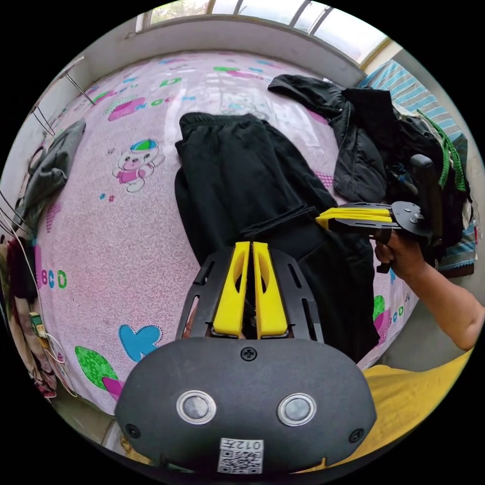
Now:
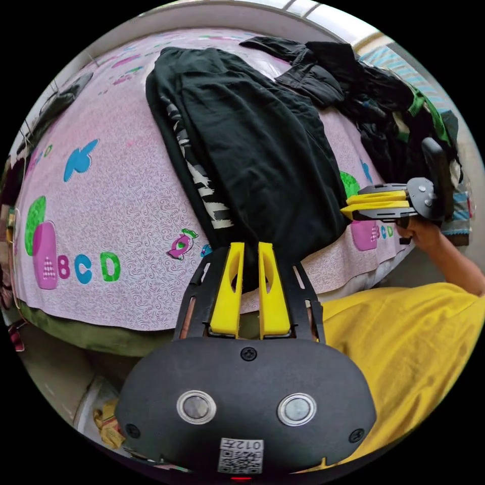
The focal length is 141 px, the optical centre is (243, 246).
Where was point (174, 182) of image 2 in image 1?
hidden
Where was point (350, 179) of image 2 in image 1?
[378, 299]
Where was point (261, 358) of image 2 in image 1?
on the gripper
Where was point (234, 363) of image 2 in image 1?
on the gripper
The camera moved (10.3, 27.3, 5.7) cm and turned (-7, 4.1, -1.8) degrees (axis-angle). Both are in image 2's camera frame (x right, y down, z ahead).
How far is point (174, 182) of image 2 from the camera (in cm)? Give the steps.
Match in image 1: hidden, so can't triangulate
Depth by eye ≈ 15.3 cm
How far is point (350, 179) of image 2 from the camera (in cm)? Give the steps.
Match in image 1: (378, 299)
Lens distortion: too large to triangulate
Depth by eye ≈ 24.5 cm
